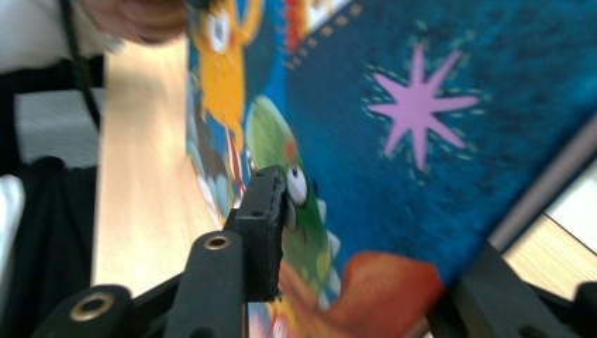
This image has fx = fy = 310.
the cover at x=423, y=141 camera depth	3 inches.
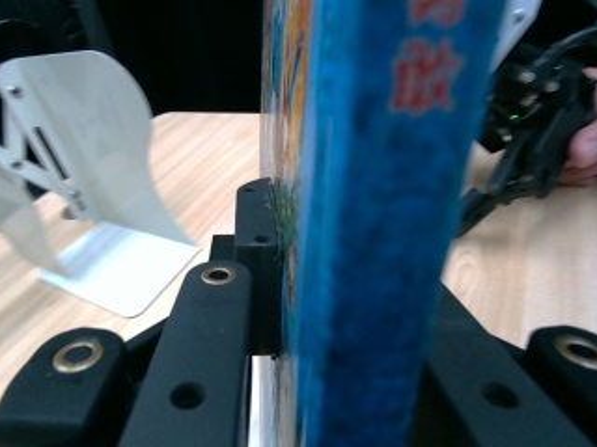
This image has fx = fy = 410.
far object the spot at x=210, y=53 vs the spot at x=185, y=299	The spot at x=210, y=53.
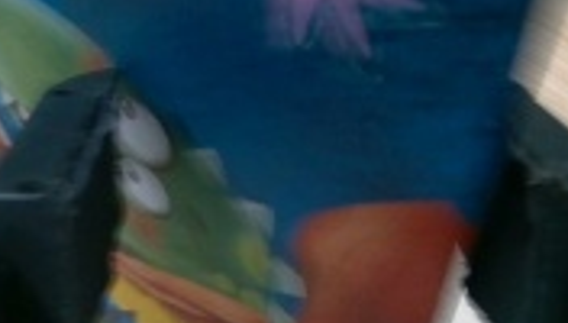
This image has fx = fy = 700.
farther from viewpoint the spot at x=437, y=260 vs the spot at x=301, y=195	The spot at x=301, y=195.
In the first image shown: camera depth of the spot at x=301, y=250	4 inches.
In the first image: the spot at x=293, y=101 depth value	3 inches.
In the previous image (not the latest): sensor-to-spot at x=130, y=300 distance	12 inches.
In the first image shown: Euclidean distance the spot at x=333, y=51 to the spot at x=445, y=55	1 inch.
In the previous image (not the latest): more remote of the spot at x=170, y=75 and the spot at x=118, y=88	The spot at x=170, y=75.
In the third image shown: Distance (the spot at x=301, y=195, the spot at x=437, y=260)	1 inch.
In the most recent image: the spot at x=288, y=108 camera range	4 inches.
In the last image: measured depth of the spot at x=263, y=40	3 inches.
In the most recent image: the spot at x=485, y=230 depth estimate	3 inches.
